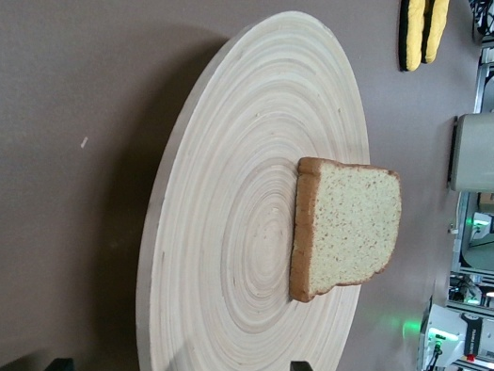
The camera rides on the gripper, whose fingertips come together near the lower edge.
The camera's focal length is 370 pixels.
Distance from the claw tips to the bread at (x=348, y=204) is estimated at 210 mm.
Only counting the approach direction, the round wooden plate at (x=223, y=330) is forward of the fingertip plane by 66 mm.
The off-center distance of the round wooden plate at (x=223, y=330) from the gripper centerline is 21 mm to the right.
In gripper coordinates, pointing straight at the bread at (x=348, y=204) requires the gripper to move up.
